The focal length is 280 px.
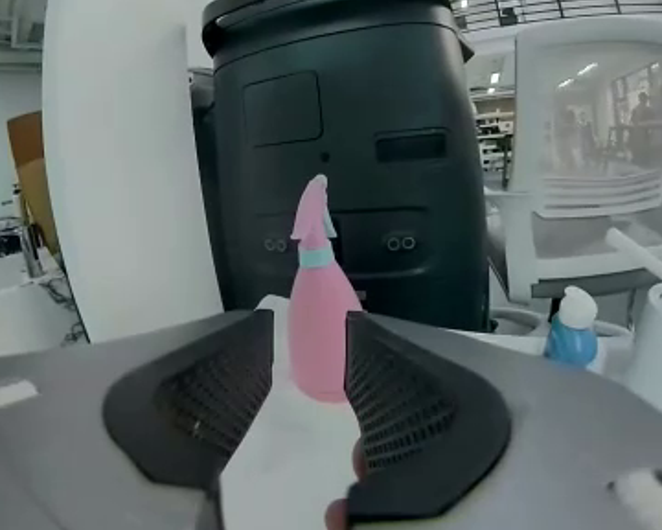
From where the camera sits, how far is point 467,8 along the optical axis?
11.397ft

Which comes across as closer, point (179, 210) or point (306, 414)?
point (306, 414)

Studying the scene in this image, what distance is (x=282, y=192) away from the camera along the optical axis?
1.597ft

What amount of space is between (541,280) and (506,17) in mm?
5852

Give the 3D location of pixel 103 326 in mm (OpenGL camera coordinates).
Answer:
(-350, -120, -377)

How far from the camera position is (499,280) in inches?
24.08

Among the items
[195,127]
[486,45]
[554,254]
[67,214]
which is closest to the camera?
[67,214]

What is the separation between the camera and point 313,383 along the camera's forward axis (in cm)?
27.7

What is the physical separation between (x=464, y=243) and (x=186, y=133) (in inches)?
21.62

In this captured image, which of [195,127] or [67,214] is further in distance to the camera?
[195,127]

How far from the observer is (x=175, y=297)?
19.16 inches

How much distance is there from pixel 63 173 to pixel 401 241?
1.769 ft

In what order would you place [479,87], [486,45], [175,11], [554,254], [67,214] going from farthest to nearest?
[479,87] > [486,45] > [554,254] > [175,11] > [67,214]

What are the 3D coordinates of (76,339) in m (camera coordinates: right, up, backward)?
(-0.610, -0.229, -0.556)

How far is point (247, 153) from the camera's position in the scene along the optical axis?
480mm

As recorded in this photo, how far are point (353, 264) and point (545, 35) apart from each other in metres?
0.525

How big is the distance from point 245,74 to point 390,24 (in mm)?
284

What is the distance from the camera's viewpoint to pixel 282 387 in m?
0.296

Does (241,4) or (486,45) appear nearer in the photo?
(241,4)

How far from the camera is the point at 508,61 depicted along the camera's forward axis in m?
3.761

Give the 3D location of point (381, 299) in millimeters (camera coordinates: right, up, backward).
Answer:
(92, -63, -521)

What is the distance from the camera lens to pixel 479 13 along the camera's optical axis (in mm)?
3462

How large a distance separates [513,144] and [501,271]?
0.282 meters
